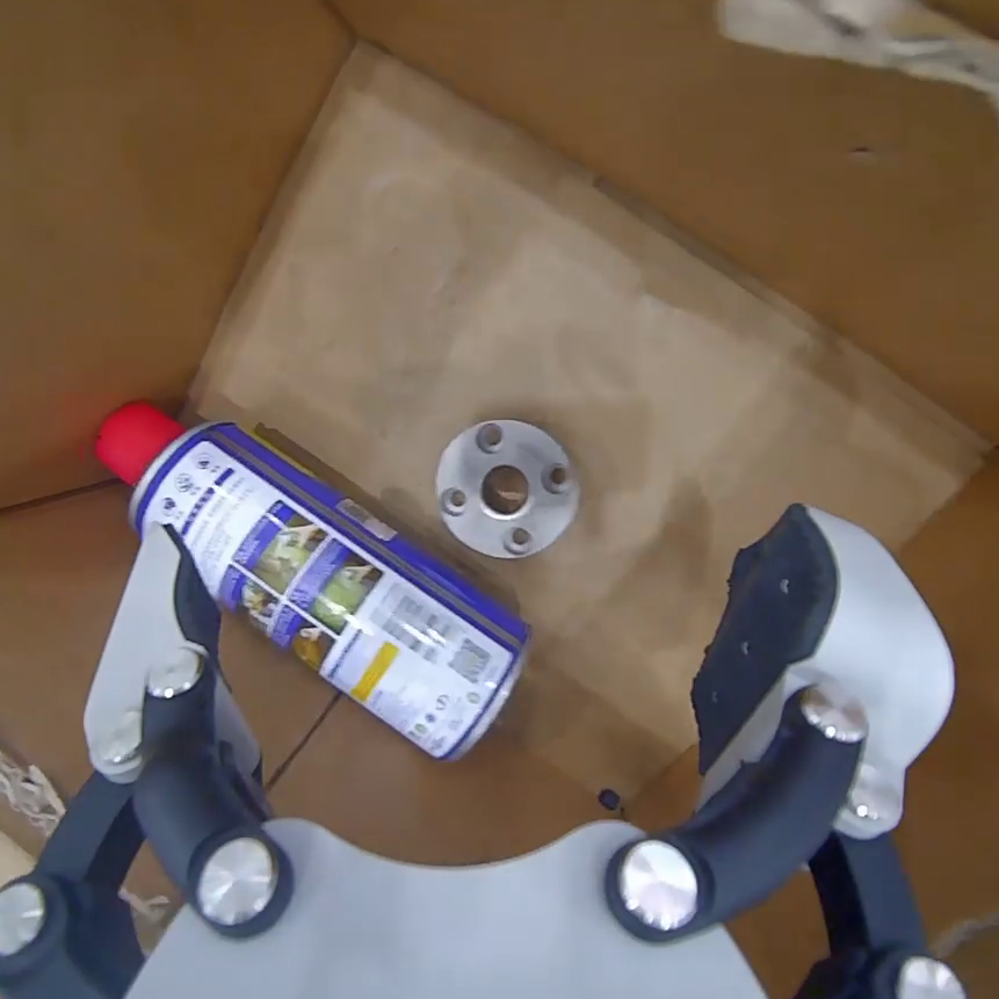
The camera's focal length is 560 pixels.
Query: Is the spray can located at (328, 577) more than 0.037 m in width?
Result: Yep.
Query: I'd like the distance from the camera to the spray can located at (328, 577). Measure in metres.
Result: Close to 0.203 m.
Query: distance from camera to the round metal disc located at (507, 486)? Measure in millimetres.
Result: It's about 224 mm away.
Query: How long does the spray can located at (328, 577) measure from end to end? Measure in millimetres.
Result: I'd say 198 mm.
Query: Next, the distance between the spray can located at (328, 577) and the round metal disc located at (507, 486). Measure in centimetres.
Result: That's roughly 7.7 cm.
